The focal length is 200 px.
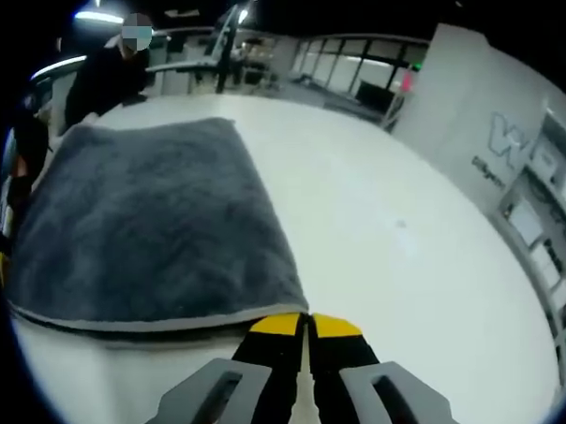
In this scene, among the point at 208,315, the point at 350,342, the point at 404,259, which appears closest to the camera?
the point at 350,342

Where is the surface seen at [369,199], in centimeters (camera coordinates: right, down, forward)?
(11.9, -1.8, 25.5)

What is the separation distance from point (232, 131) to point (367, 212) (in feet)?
0.758

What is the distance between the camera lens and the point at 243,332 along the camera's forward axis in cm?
10.1

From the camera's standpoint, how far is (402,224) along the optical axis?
0.231m

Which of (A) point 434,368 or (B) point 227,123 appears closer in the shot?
(A) point 434,368

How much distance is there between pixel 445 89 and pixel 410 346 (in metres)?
2.781

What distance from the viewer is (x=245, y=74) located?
3.845 m

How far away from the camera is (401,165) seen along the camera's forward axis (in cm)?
45.1

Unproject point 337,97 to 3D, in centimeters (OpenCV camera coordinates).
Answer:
(61.9, -137.3, 202.2)

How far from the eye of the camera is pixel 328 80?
412.2 centimetres

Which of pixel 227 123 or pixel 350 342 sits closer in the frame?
pixel 350 342

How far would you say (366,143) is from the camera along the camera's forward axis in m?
0.503

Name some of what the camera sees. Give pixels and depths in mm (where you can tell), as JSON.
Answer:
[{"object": "table", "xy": [391, 242], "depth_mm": 196}, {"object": "towel", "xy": [147, 233]}]

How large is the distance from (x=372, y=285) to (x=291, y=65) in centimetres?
601.9

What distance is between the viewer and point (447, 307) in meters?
0.137

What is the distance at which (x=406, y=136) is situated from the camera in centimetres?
210.3

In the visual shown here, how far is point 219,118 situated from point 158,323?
33.9 centimetres
